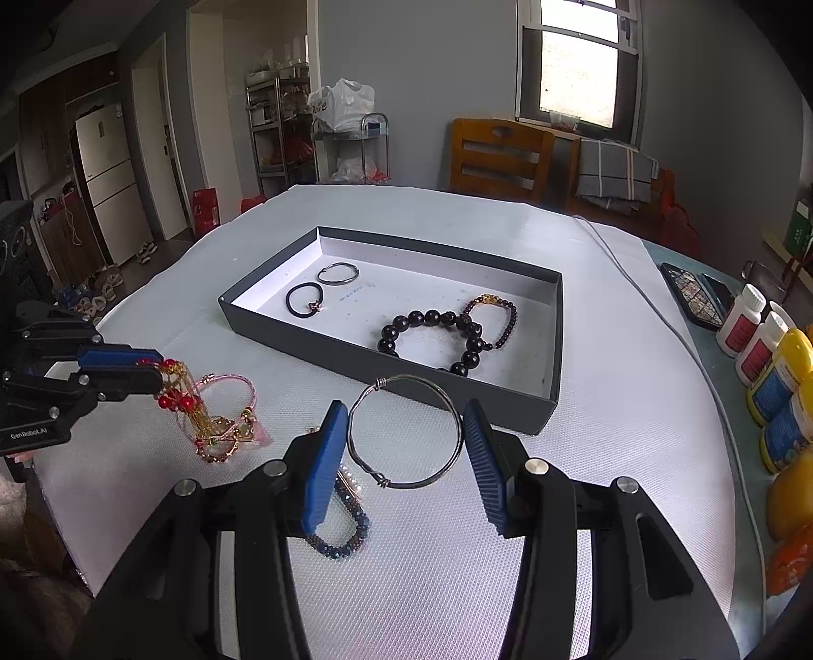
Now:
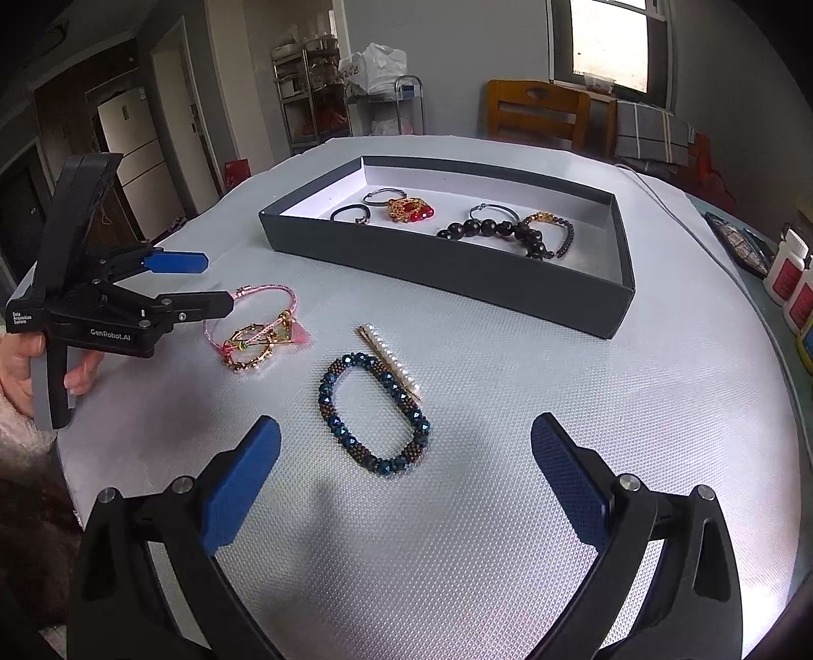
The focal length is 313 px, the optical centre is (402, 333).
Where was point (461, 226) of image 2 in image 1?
[406, 319]
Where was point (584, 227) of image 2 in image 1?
[530, 304]
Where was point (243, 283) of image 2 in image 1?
[207, 370]
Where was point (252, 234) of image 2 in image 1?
[213, 309]
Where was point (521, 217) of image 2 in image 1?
[467, 299]
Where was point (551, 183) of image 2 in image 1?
[500, 262]
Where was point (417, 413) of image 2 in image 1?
[359, 511]
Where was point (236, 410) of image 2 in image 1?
hidden
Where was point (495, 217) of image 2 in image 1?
[440, 301]
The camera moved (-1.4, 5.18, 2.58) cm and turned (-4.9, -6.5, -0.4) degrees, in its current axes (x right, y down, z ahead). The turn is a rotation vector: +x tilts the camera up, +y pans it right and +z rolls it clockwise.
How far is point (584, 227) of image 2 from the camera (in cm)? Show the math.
In image 1: (530, 304)
Lens distortion: too large to triangulate
Depth ≈ 25.9 cm
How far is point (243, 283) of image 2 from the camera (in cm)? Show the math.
In image 1: (207, 370)
Lens distortion: too large to triangulate
Depth ≈ 24.3 cm
